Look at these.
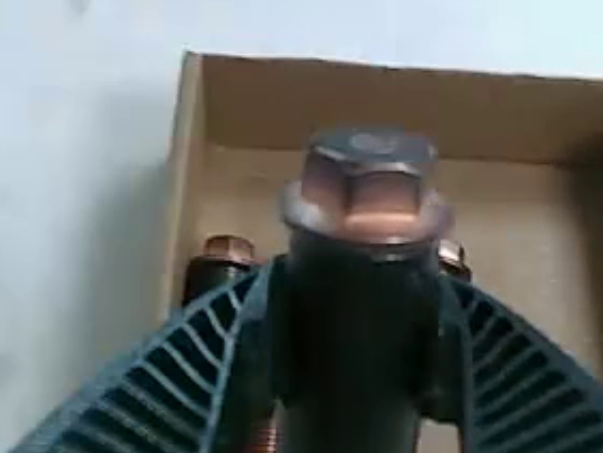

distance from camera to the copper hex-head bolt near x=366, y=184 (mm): 119
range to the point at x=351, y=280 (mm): 121
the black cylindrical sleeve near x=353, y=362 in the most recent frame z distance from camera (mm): 126
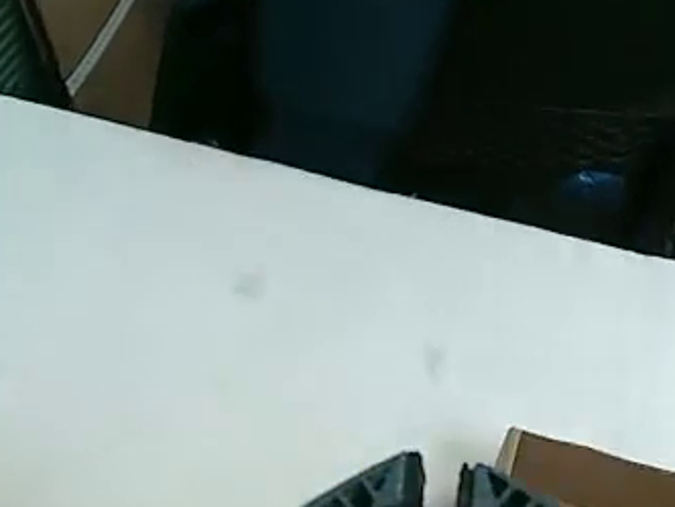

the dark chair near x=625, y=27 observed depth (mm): 675
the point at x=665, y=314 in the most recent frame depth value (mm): 505
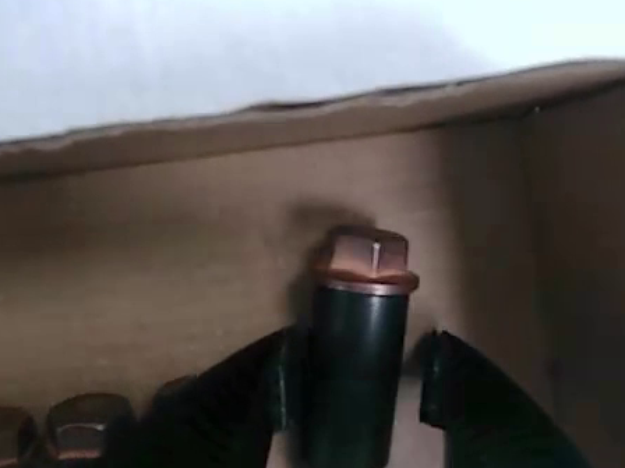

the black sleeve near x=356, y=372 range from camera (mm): 116
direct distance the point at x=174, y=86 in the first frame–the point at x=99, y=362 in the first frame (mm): 95
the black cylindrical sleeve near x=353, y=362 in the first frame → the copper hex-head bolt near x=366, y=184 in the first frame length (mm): 24
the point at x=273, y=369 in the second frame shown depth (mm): 470
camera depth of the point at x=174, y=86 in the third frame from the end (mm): 321
